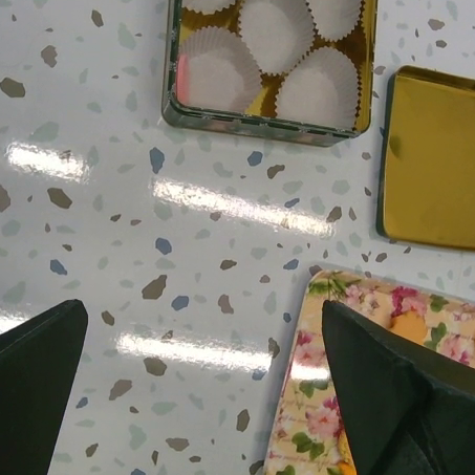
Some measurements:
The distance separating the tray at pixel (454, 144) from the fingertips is 40cm.
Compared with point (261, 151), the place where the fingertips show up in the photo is lower.
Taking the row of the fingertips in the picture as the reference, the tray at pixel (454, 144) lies above it.
